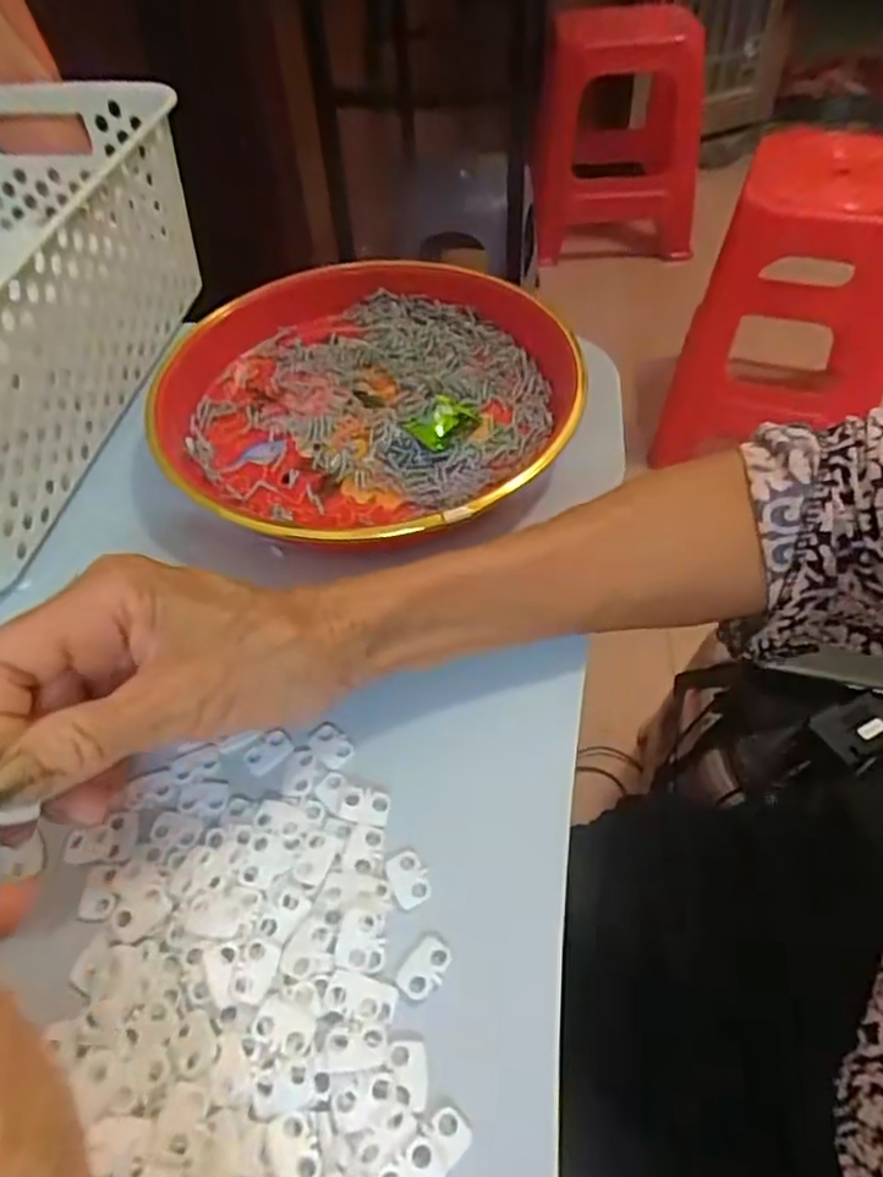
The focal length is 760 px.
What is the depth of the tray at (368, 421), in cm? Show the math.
Edge pixels: (146, 402), (584, 402)
Real span ≈ 23.0 cm
Span in pixels = 584 − 146 = 438 px
Depth = focal length × real span / span in pixels = 760 × 23.0 / 438 = 39.9 cm
